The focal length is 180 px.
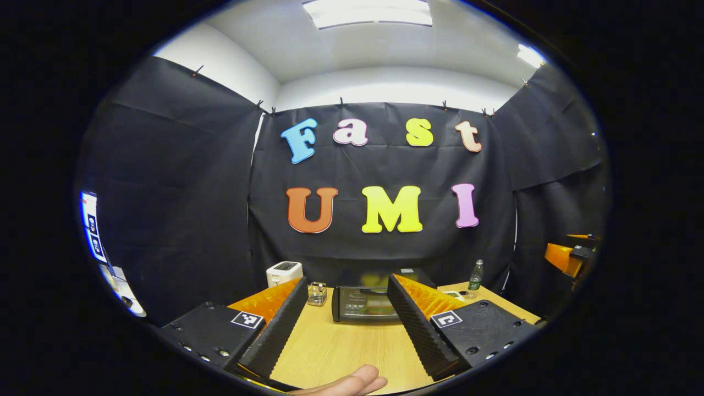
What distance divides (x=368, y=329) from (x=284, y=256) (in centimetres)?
66.0

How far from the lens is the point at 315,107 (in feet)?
3.534

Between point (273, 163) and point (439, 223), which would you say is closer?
point (439, 223)

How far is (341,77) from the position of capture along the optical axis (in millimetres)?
1314

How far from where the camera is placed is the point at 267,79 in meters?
1.314

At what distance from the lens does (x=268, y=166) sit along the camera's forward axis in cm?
99.4

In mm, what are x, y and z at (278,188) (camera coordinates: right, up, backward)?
(-426, 90, -976)

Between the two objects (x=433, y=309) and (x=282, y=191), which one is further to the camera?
(x=282, y=191)

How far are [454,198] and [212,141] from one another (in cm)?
139.0

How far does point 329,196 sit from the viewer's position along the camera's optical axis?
974 mm

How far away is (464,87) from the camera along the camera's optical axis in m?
1.037

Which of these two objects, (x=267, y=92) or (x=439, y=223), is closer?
(x=439, y=223)

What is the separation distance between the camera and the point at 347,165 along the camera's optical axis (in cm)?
100.0

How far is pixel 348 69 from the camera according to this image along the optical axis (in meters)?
1.337

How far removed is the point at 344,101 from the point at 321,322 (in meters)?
1.458

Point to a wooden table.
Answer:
(352,346)

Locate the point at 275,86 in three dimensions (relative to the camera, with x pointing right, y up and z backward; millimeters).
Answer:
(-849, 1487, -1450)

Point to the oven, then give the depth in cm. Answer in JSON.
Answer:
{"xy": [366, 302], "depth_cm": 45.0}

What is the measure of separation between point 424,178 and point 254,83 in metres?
1.864
